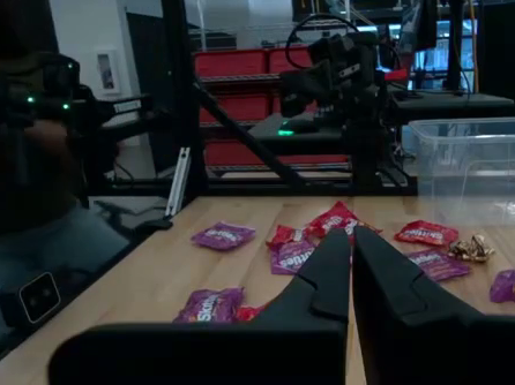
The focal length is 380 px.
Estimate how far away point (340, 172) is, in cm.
88.7
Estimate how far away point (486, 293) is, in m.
0.427
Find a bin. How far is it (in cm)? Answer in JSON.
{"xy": [500, 165], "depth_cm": 56.3}
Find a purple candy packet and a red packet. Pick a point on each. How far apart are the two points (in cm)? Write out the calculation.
Purple candy packet: pixel (223, 236), depth: about 58.6 cm
Red packet: pixel (425, 233), depth: about 56.2 cm
Difference across the image: about 30.6 cm
Depth difference = 58.6 - 56.2 = 2.4 cm
Distance = sqrt(difference across the image^2 + depth difference^2) = sqrt(30.6^2 + 2.4^2) = 30.7 cm
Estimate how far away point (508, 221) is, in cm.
59.6
